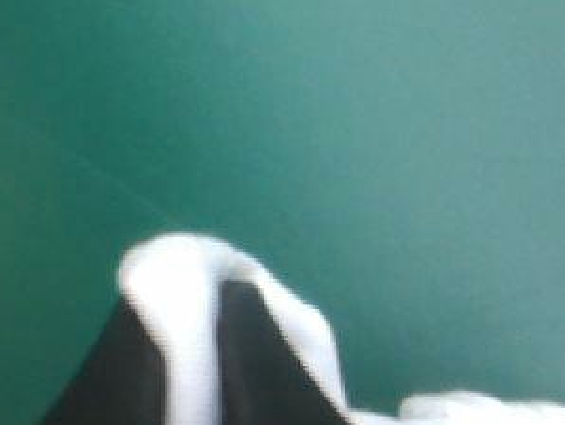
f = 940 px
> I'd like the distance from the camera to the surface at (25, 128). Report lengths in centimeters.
29.1 cm from the camera.
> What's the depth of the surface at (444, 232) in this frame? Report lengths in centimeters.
The camera is 26.5 cm from the surface at (444, 232).
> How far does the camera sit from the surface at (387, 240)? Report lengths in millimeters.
Depth: 267 mm.
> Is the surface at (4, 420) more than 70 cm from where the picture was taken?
No.
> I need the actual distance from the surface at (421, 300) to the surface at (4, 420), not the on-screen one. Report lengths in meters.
roughly 0.125 m
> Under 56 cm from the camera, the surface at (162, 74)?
Yes.
